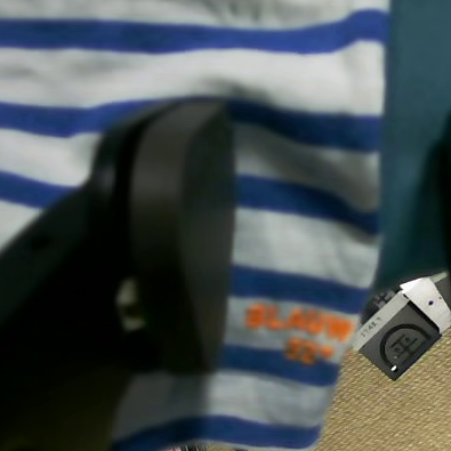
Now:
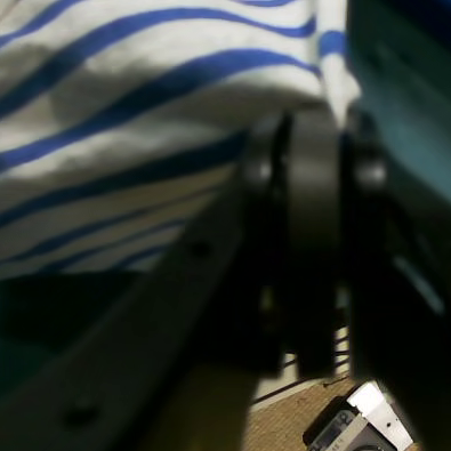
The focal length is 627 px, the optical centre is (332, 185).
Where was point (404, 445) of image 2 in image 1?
[446, 325]
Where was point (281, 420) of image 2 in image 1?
hidden
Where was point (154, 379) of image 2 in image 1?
on the gripper
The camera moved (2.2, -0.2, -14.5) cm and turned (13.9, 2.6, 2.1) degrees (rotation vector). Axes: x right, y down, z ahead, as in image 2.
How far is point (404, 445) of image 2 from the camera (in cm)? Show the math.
In image 1: (446, 325)
Lens distortion: small
With the camera's turn undone = (446, 325) rotated by (-13.9, -2.6, -2.1) degrees = (434, 491)
Shift in y = 491 - 445 = 46 px
Pixels from centre = 491 - 185 = 306 px
Depth = (focal length × move down - pixels from centre × move ahead) / shift = (627 × (-0.2) - 306 × (-14.5)) / 46 = (-125.4 - (-4437)) / 46 = 4311.6 / 46 = 93.7 cm
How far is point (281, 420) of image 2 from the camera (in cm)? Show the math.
In image 1: hidden, so can't triangulate
Estimated depth ≈ 96.0 cm
